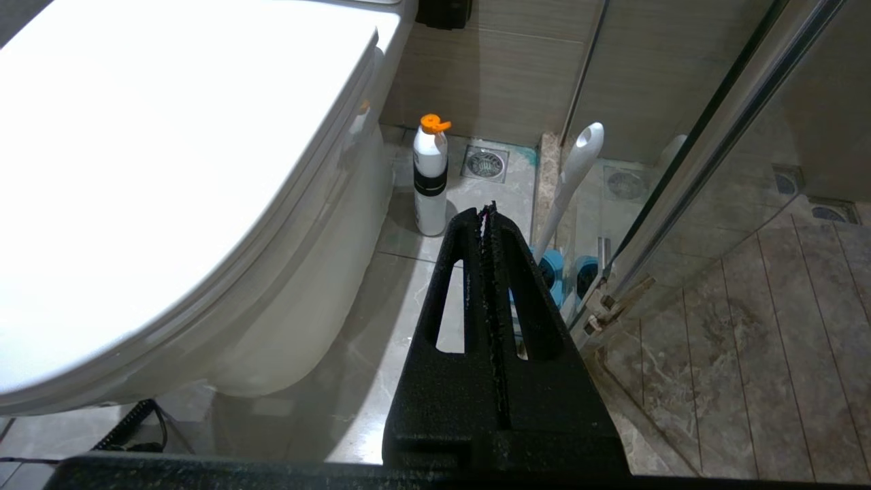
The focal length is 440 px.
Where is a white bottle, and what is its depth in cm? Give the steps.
Location: (431, 141)
Edge pixels: (414, 174), (446, 175)
Apparent size = sqrt((446 - 414)^2 + (175 - 174)^2) = 32 px
Physical size: about 5.6 cm
Depth = focal length * physical size / apparent size = 440 * 5.6 / 32 = 77.0 cm
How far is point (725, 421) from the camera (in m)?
0.692
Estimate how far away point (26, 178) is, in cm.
38.0
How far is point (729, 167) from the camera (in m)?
0.297
